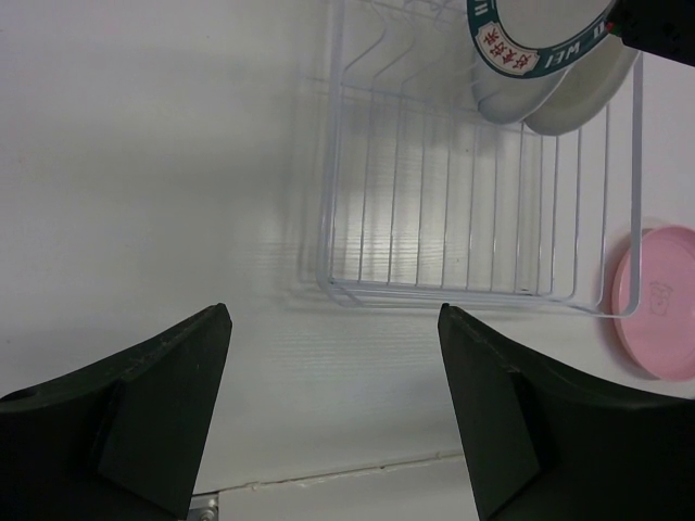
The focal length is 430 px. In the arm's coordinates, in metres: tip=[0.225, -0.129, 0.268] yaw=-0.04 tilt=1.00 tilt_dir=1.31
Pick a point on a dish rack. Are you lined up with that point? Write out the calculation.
Dish rack: pixel (450, 206)
Where the gripper would land if it went straight down: (251, 304)
Offset right in the picture ≈ 0.213 m
Offset up in the picture ≈ 0.106 m
Picture right, in the arm's axes = (cos(yaw), sin(yaw)) = (cos(-0.04), sin(-0.04)) = (0.999, -0.040)
Picture up, in the arm's axes = (-sin(yaw), cos(yaw)) = (0.040, 0.999)
Move = offset right * picture right + offset up * picture up = 0.213 * (0.999, -0.040) + 0.106 * (0.040, 0.999) = (0.217, 0.097) m
Goal = tip + move = (0.225, -0.129) + (0.217, 0.097) = (0.442, -0.032) m
Length of the move = sqrt(0.217^2 + 0.097^2) = 0.238 m
Lined up (within 0.02 m)? 0.238 >= 0.02, so no
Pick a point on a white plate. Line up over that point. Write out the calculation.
White plate: pixel (527, 38)
Where the gripper would land if it went straight down: (251, 304)
Offset right in the picture ≈ 0.189 m
Offset up in the picture ≈ 0.206 m
Picture right, in the arm's axes = (cos(yaw), sin(yaw)) = (cos(-0.04), sin(-0.04)) = (0.999, -0.040)
Picture up, in the arm's axes = (-sin(yaw), cos(yaw)) = (0.040, 0.999)
Move = offset right * picture right + offset up * picture up = 0.189 * (0.999, -0.040) + 0.206 * (0.040, 0.999) = (0.197, 0.198) m
Goal = tip + move = (0.225, -0.129) + (0.197, 0.198) = (0.422, 0.069) m
Length of the move = sqrt(0.197^2 + 0.198^2) = 0.279 m
Lined up to begin with (within 0.02 m)? 0.279 >= 0.02, so no
